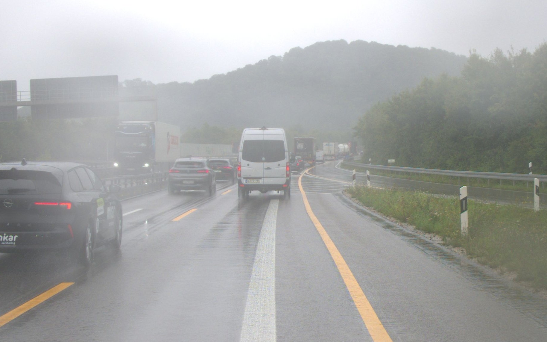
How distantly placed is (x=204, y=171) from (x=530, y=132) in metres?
24.8

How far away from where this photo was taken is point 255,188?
1473 inches

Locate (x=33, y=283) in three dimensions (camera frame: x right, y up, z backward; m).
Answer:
(-2.97, -1.38, -12.67)

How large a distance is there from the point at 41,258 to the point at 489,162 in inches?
2229

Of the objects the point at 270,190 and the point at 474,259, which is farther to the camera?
the point at 270,190

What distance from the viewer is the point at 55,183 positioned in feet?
41.8

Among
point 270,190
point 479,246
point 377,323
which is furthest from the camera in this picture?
point 270,190

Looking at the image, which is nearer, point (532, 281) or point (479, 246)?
point (532, 281)

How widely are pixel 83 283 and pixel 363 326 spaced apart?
462cm

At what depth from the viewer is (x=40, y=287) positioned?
12.5 m

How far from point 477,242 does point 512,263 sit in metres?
3.23

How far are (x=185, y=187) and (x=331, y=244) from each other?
79.5 feet

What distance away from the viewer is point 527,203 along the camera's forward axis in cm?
2919

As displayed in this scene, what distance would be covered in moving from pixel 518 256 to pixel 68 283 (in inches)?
255

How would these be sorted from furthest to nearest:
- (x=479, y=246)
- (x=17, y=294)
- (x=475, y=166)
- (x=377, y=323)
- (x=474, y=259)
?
1. (x=475, y=166)
2. (x=474, y=259)
3. (x=479, y=246)
4. (x=17, y=294)
5. (x=377, y=323)

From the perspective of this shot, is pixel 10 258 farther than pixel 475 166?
No

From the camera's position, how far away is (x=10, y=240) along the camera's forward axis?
494 inches

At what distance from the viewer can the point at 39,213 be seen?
12630 mm

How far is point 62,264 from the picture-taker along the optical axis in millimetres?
12584

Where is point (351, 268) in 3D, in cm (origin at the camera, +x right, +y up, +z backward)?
(107, -132, -1400)

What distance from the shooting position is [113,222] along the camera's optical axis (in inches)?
507

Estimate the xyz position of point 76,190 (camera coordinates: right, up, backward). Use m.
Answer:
(-2.46, -0.25, -12.84)

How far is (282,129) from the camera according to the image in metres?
37.4
